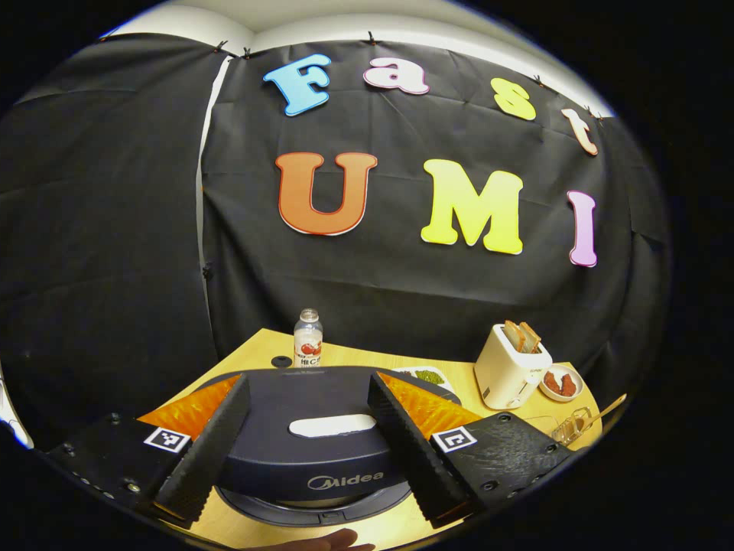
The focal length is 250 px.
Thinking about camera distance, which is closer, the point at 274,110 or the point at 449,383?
the point at 449,383

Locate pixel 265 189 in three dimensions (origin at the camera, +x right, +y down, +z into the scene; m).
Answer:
(-0.309, -0.314, 0.679)

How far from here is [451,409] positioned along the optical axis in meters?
0.10

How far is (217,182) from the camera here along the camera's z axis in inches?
25.57

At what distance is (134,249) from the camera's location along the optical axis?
1.540ft

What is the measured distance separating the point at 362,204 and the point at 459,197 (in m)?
0.30

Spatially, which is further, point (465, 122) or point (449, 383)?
point (465, 122)

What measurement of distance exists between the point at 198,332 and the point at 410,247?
2.703ft

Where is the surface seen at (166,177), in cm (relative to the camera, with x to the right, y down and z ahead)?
(-60.5, -36.5, 50.9)

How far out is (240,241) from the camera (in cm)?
69.8

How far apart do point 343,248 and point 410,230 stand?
0.21 metres

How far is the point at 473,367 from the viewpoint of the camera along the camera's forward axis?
0.63m

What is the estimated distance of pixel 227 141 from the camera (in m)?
0.62

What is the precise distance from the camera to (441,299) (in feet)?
2.41

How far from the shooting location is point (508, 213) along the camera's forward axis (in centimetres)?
66.6

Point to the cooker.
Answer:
(319, 452)

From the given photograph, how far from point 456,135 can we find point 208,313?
1130mm

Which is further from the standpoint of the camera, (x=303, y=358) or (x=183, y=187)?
(x=183, y=187)
